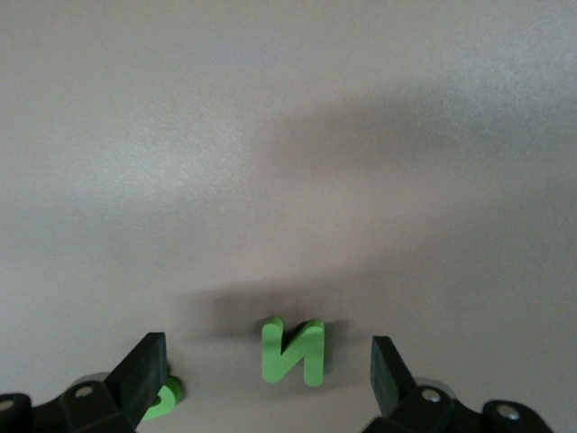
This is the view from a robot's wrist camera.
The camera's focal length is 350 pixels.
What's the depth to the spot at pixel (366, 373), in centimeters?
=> 17.8 cm
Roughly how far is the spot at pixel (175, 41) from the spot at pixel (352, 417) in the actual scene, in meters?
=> 0.204 m
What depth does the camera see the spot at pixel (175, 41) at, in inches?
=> 6.0 in
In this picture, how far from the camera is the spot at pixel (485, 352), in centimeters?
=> 17.1 cm
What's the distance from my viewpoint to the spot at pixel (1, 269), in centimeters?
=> 18.3 cm
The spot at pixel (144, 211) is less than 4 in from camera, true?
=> no
